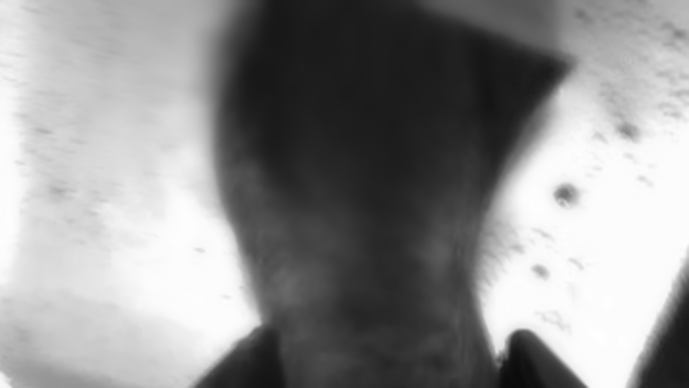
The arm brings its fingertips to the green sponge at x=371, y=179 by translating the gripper 0.003 meters left, 0.017 meters up and 0.027 meters forward.
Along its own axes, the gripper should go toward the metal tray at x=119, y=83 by 0.058 meters left and 0.024 meters up.
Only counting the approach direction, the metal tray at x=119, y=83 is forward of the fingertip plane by 0.056 meters.
